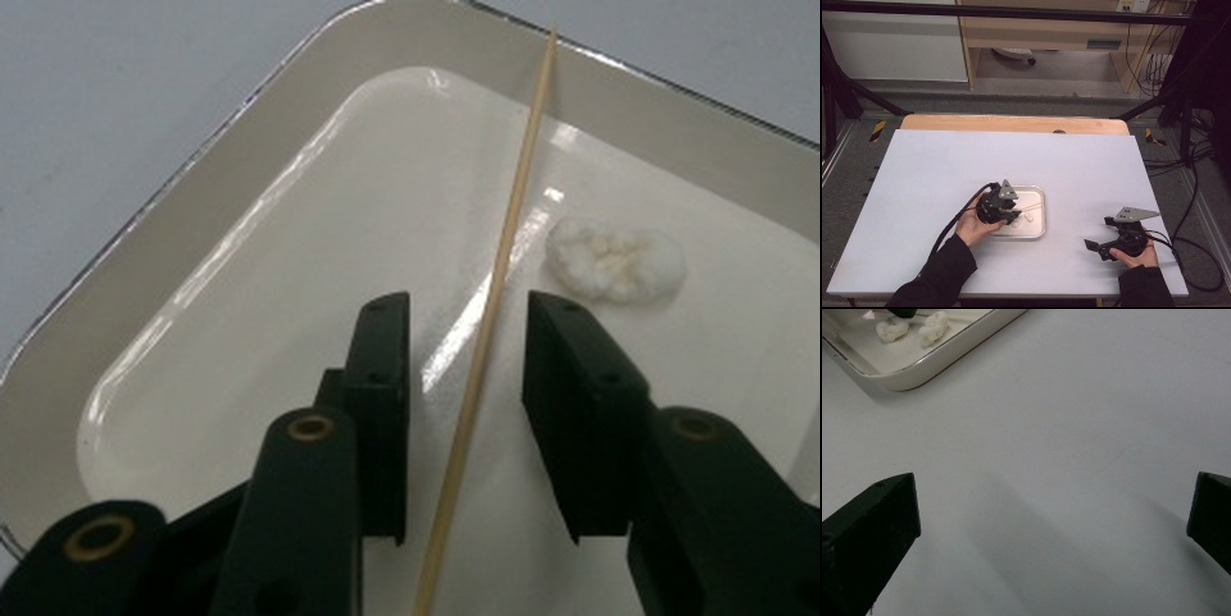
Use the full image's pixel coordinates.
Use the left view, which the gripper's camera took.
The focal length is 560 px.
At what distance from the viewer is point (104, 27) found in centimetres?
16.9

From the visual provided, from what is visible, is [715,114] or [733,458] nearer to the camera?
[733,458]

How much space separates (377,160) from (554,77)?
48 millimetres

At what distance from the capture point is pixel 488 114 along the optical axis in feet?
0.474

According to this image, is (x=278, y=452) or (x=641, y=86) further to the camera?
(x=641, y=86)

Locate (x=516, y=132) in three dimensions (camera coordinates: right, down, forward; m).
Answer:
(0.027, -0.045, 0.142)

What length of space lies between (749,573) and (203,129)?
6.00 inches

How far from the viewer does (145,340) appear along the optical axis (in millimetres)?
126

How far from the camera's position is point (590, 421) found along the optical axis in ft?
0.233

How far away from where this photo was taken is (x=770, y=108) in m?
0.143

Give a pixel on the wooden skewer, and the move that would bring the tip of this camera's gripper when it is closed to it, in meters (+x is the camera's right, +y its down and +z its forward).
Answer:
(503, 257), offset (0.012, -0.019, 0.015)

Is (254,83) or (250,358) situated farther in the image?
(254,83)

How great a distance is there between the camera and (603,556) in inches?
4.09

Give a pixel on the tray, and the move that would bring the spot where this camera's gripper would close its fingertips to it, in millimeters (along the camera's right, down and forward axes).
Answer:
[253,164], offset (-48, -42, 21)

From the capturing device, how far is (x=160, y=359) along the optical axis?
0.408 feet

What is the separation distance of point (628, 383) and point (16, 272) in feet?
0.472

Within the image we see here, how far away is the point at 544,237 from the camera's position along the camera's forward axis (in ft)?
0.426

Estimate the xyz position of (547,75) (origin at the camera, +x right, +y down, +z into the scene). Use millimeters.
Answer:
(33, -57, 135)

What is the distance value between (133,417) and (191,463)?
0.017 meters
